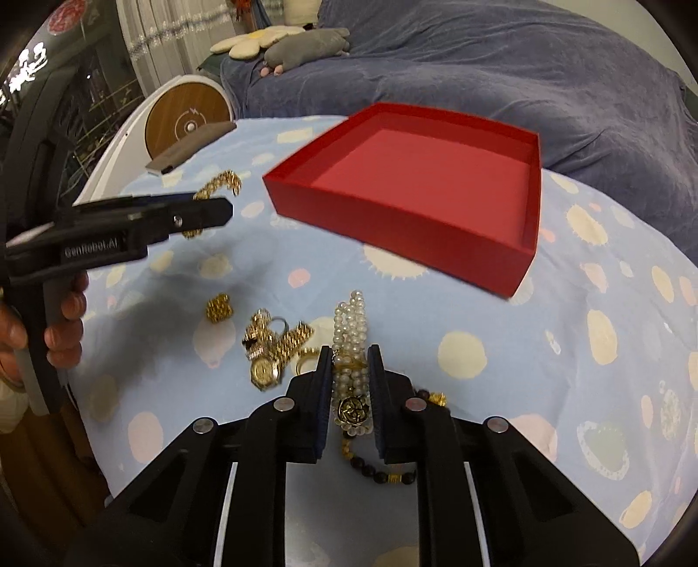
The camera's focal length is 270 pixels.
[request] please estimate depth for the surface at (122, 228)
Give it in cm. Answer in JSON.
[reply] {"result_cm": 8.1}
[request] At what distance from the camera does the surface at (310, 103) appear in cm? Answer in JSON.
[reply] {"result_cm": 85.4}
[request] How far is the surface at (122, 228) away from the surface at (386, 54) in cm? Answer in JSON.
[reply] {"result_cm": 129.9}
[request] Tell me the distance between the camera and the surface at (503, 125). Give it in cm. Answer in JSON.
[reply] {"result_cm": 26.3}
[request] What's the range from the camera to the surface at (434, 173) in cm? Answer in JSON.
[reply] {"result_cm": 28.4}
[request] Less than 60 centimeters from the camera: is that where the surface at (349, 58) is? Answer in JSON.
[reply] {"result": false}
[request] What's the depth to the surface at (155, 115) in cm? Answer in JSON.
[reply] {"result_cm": 73.8}
